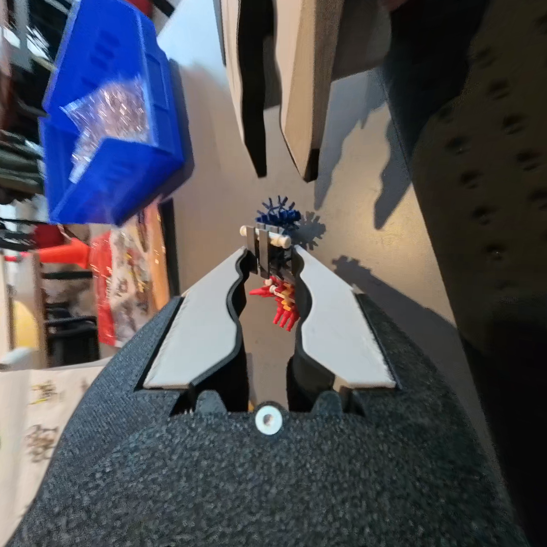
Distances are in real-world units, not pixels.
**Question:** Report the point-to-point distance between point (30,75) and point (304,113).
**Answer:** 255.3 centimetres

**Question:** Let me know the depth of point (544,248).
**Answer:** 11.8 centimetres

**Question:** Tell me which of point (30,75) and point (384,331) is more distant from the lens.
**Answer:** point (30,75)

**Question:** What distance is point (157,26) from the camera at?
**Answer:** 169.0 centimetres

